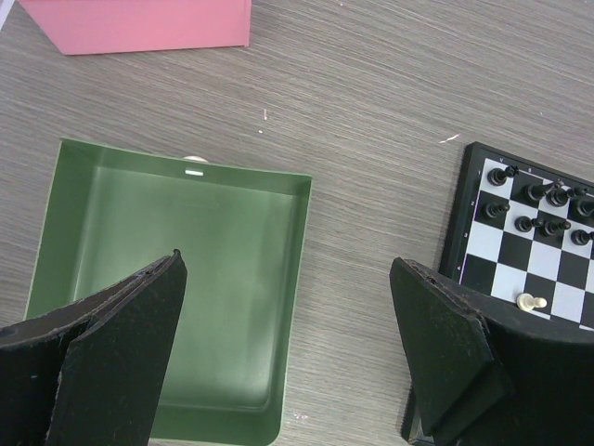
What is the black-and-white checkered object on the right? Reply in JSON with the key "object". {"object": "chessboard"}
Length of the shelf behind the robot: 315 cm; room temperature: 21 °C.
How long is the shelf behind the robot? The shelf behind the robot is 315 cm long.
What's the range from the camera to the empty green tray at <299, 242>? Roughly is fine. 295 millimeters.
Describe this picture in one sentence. A gripper's two dark fingers reach over a grey wood-grain surface that holds an empty green tray, a chessboard with some pieces on it, and part of a pink container.
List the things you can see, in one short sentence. I can see a green tray, a chessboard with pieces, part of a pink container, and two dark gripper fingers on a wood-grain surface.
